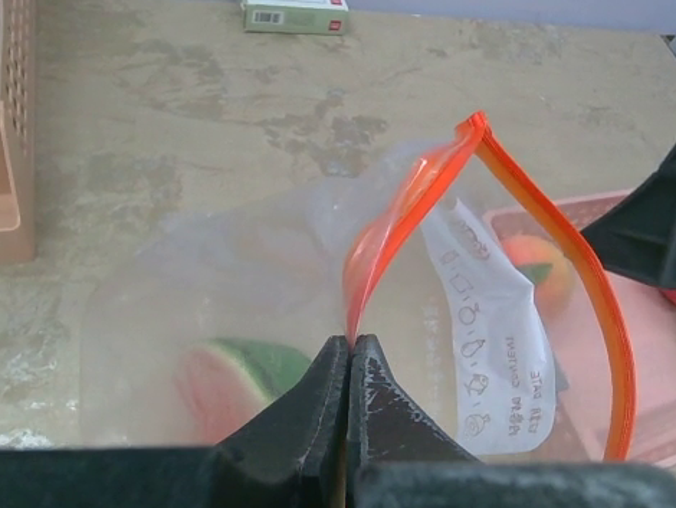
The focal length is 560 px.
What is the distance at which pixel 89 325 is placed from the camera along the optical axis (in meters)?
0.401

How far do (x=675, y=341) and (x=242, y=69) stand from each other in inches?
19.43

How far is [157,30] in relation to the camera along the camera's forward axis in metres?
0.571

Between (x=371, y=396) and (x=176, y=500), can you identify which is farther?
(x=371, y=396)

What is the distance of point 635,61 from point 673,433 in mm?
536

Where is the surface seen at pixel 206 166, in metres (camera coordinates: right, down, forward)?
(-0.113, -0.076, 0.495)

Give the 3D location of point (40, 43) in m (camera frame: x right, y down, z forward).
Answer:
(-0.270, -0.191, 0.528)

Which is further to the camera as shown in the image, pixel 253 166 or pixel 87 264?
pixel 253 166

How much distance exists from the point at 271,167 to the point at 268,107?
0.248 feet

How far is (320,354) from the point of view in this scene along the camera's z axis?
12.8 centimetres

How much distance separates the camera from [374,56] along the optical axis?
0.623 m

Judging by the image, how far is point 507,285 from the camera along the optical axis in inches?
9.17

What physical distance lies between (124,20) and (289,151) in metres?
0.220

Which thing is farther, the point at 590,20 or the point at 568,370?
the point at 590,20

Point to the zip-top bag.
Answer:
[492,334]

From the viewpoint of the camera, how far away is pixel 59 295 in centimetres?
40.8

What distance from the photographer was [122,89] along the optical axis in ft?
1.706

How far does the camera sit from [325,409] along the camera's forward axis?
0.094m
